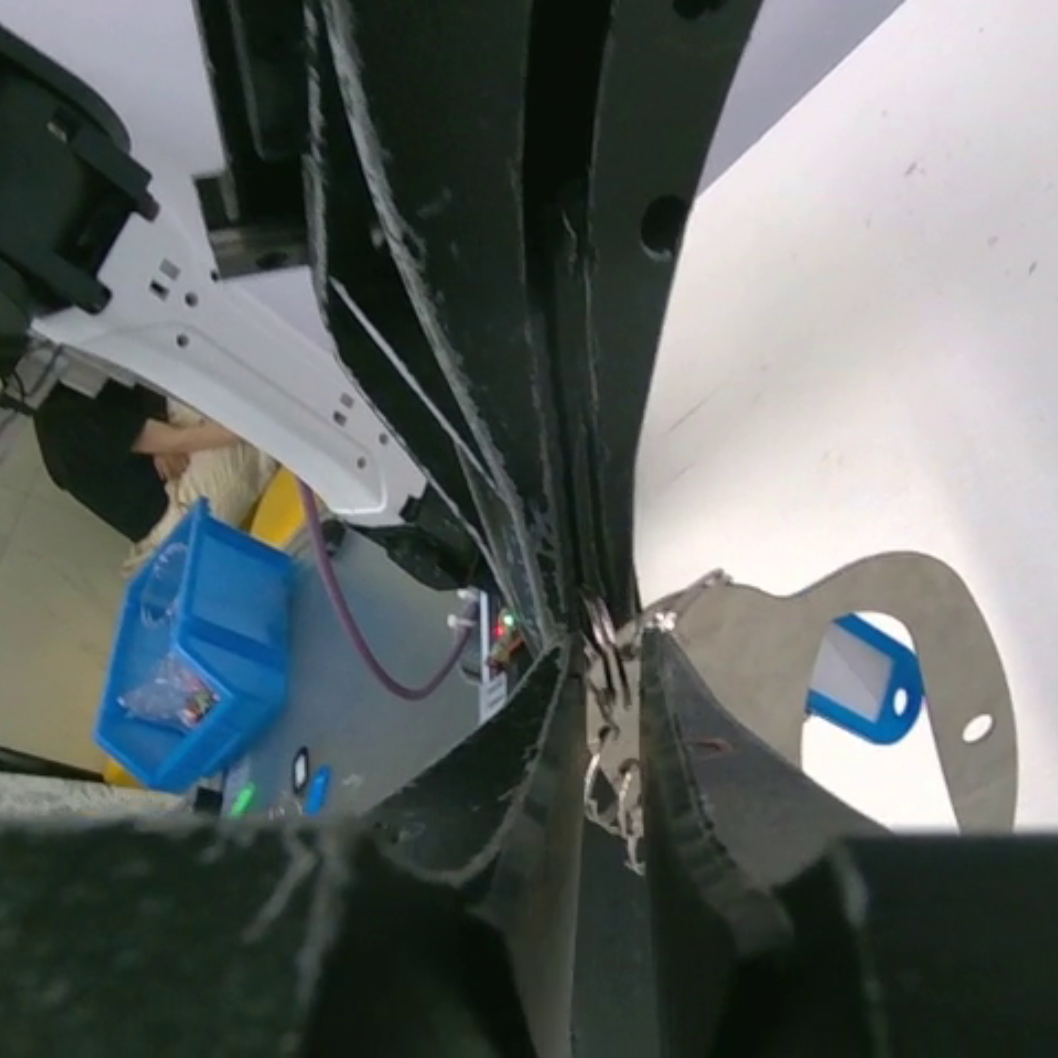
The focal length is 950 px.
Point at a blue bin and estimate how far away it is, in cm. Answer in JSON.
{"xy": [208, 596], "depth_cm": 87.4}
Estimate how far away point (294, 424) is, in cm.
50.8
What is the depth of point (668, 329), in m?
0.670
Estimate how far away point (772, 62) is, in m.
0.694
